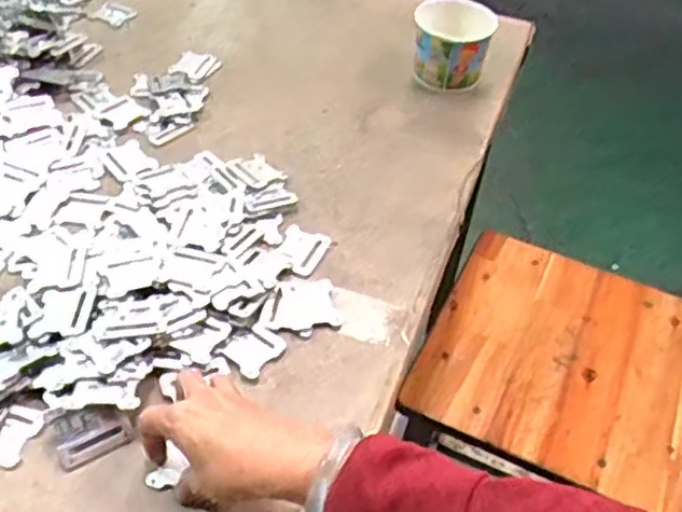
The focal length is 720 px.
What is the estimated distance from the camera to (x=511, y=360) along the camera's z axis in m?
0.788

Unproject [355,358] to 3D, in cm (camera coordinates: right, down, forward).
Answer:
(1.1, 8.2, 57.5)

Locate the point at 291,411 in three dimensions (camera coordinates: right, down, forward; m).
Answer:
(-0.037, 0.116, 0.540)

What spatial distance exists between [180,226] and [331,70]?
0.335 meters

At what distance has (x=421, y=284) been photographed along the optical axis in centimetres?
63.6

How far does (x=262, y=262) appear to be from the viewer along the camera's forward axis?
2.046ft

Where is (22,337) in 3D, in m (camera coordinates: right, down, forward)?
(-0.243, 0.062, 0.548)

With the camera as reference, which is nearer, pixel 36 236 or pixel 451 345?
pixel 36 236

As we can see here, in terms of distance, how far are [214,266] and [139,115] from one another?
259mm

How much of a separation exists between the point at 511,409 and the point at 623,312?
20.9 centimetres

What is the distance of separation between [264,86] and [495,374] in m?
0.413

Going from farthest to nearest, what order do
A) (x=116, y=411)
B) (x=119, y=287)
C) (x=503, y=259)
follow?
1. (x=503, y=259)
2. (x=119, y=287)
3. (x=116, y=411)

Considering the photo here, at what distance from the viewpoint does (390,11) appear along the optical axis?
38.69 inches

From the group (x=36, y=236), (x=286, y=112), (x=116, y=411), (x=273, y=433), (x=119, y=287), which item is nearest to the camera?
(x=273, y=433)

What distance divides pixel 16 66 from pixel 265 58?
28.0cm

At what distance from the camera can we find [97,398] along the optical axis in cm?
50.6

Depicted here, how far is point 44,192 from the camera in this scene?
678 millimetres

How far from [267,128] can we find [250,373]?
0.317 m

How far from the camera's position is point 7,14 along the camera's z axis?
0.805 metres

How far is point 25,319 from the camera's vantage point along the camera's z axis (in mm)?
558

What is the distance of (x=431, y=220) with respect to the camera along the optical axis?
696 mm

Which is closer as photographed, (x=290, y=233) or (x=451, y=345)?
(x=290, y=233)

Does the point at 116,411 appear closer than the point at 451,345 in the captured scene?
Yes
